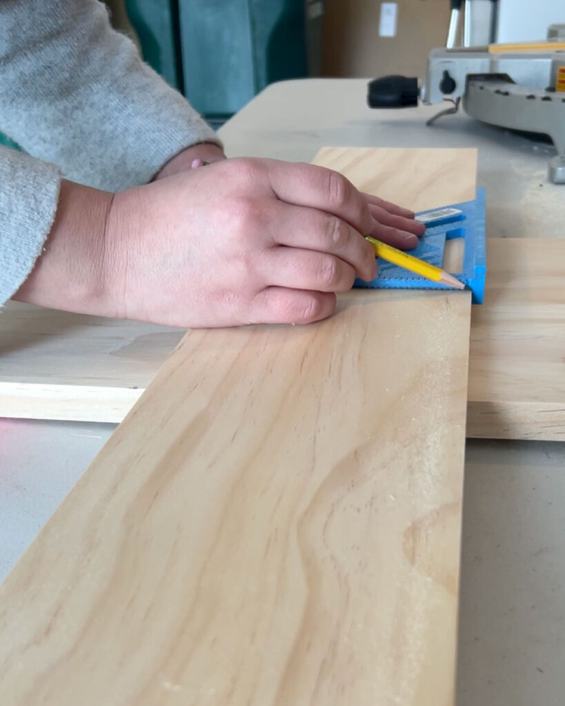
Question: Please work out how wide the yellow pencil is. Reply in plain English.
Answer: The yellow pencil is approximately 7 millimeters in width.

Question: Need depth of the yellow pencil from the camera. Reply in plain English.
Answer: The range from the camera to the yellow pencil is 584 millimeters.

